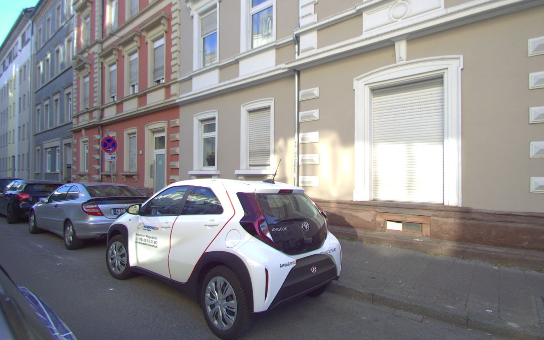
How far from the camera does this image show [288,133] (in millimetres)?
7671

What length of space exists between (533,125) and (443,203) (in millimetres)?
1823

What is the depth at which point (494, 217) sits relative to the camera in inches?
184

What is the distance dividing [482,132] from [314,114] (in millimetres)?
3318

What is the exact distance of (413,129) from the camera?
5806 millimetres

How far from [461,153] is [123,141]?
1363cm

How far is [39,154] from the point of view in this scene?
2414cm

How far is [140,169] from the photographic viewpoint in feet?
41.7

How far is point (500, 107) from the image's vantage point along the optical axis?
185 inches

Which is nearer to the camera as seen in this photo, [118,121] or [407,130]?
[407,130]

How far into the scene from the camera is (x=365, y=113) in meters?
6.17

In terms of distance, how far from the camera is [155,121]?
39.1 ft

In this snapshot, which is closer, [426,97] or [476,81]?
[476,81]

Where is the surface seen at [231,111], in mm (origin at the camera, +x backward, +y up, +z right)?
(-9082, 1807, -1158)

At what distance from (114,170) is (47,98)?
12462 mm

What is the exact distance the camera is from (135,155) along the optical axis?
13055 mm

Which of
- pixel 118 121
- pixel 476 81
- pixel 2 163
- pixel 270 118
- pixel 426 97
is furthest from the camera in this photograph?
pixel 2 163

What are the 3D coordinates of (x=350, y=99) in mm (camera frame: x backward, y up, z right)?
(-6380, 1528, 1871)

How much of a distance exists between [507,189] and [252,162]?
19.7 ft

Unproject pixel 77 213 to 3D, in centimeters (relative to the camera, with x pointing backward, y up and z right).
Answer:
(-576, -87, -388)

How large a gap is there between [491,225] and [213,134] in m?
7.99

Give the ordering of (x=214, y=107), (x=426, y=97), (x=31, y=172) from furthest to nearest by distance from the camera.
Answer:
(x=31, y=172), (x=214, y=107), (x=426, y=97)

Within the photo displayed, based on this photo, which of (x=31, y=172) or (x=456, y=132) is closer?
(x=456, y=132)
